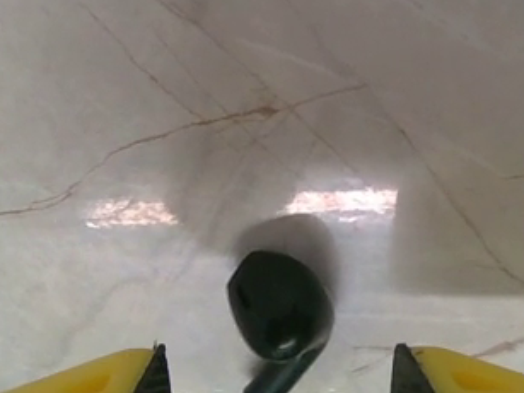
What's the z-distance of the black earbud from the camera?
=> 0.099 m.
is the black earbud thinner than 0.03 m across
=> Yep.
